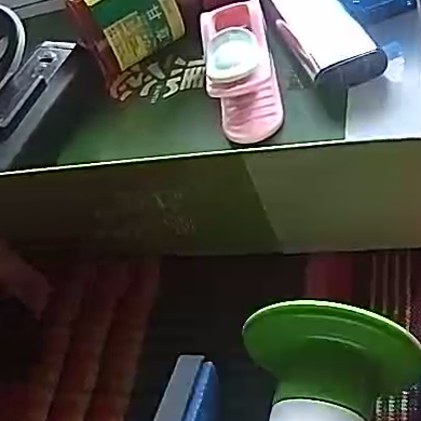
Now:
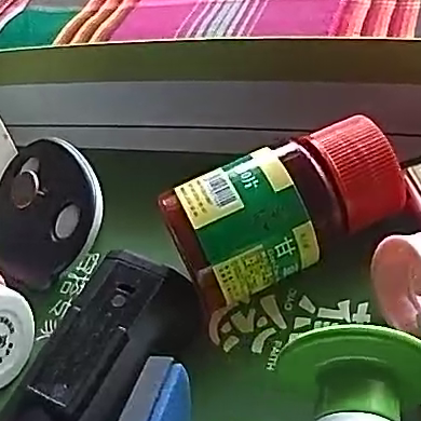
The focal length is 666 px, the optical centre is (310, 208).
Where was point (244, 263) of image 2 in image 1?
[125, 26]
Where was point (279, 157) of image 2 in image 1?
out of view
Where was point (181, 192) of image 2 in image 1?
out of view
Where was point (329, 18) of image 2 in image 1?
out of view
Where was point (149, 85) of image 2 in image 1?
out of view
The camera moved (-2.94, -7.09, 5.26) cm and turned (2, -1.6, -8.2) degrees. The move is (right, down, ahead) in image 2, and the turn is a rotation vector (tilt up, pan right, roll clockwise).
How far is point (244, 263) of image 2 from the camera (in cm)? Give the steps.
Match in image 1: (125, 26)
Lens distortion: too large to triangulate
Depth by eye ≈ 15.1 cm
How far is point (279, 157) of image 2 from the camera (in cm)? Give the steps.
Match in image 1: out of view, so can't triangulate
Depth by eye ≈ 15.9 cm
